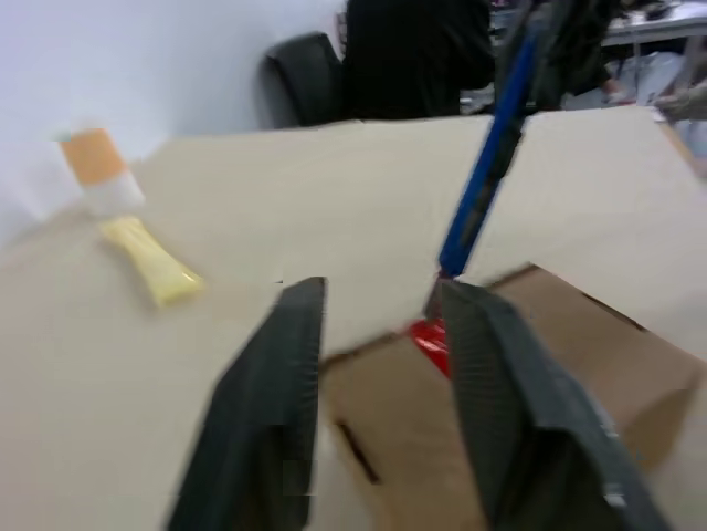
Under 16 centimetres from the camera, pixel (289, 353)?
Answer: Yes
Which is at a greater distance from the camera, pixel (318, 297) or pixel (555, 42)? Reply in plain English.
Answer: Pixel (555, 42), I'd say.
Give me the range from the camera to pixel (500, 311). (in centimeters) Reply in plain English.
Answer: 7.5 centimetres, roughly.
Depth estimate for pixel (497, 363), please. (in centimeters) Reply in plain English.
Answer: It's about 6.6 centimetres away.
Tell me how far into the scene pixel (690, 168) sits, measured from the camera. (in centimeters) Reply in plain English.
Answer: 51.0 centimetres, roughly.
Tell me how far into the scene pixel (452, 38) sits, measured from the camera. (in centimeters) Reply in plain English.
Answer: Its depth is about 95.5 centimetres.
